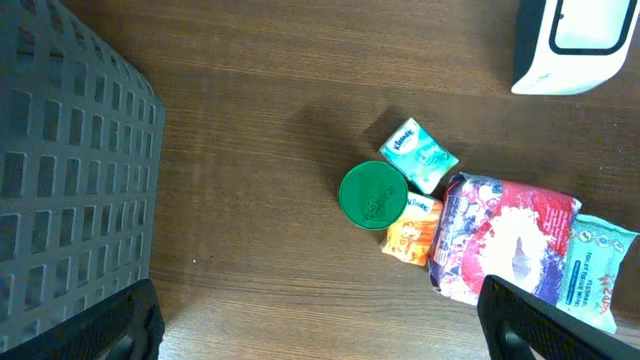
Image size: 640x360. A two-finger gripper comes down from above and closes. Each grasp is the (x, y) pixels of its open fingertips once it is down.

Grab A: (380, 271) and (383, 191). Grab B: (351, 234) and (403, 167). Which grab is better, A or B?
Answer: B

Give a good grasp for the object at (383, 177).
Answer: [[361, 234], [377, 154]]

